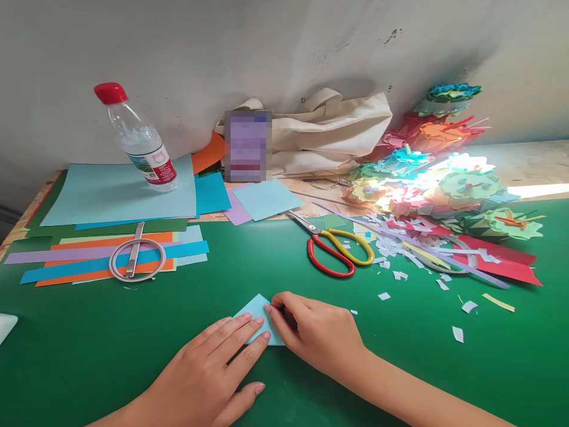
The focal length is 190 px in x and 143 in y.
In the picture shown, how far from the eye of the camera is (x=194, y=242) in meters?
0.293

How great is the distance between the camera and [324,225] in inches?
14.80

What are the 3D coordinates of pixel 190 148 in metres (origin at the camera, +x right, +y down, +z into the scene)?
(-0.208, -0.198, 0.385)

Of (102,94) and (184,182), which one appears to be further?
(184,182)

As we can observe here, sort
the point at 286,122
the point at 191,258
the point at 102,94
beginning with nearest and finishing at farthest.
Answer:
the point at 102,94 → the point at 191,258 → the point at 286,122

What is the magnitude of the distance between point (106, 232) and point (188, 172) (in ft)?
0.755

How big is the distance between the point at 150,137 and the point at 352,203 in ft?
1.267

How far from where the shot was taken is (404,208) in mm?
400

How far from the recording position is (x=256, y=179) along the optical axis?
417mm

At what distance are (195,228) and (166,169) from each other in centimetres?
15.2

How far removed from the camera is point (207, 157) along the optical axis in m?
0.374

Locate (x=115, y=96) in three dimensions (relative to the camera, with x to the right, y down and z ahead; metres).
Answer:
(-0.191, -0.183, 0.171)

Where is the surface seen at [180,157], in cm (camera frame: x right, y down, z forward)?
(-24.1, -17.9, 39.6)

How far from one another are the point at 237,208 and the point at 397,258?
0.903ft

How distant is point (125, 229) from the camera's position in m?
0.271

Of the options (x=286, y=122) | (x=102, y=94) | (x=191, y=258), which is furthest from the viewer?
(x=286, y=122)

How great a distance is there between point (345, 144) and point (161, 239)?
1.309ft

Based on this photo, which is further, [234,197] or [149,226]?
[234,197]

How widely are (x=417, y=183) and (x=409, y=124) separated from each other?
15.7 cm

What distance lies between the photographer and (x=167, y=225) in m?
0.298

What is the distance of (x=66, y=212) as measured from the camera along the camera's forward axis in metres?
0.266

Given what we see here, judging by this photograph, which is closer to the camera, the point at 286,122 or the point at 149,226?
the point at 149,226

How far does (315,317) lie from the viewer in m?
0.221
